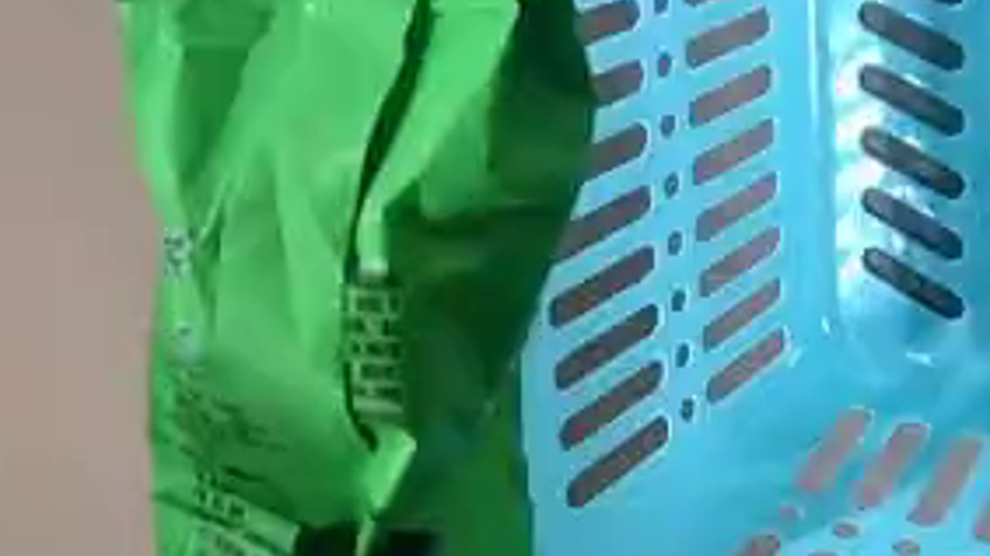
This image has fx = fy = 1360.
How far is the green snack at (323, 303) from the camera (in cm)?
15.1
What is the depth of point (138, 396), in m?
0.790
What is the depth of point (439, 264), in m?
0.140
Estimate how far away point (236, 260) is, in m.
0.147
